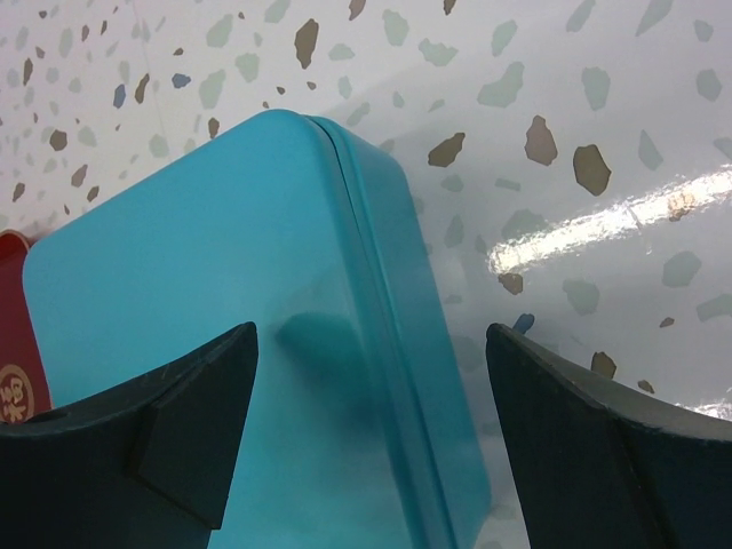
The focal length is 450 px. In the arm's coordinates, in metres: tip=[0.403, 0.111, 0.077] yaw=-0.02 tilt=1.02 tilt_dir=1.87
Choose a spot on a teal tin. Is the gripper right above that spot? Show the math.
Teal tin: at (280, 228)
Where the gripper would land: (370, 335)
Error right in the image ≈ -0.027 m
Error up in the image ≈ 0.035 m
Image right, in the arm's axes = (cos(yaw), sin(yaw)) = (cos(-0.02), sin(-0.02)) = (1.000, -0.020)
Image up, in the arm's axes = (-sin(yaw), cos(yaw)) = (0.020, 1.000)
Move = error right × image right + error up × image up = -0.027 × (1.000, -0.020) + 0.035 × (0.020, 1.000) = (-0.026, 0.036) m
Target = tip + move = (0.403, 0.111) + (-0.026, 0.036) = (0.377, 0.147) m
Distance to move = √((-0.026)² + 0.036²) = 0.044 m
Lined up (within 0.02 m)? 0.044 ≥ 0.02, so no
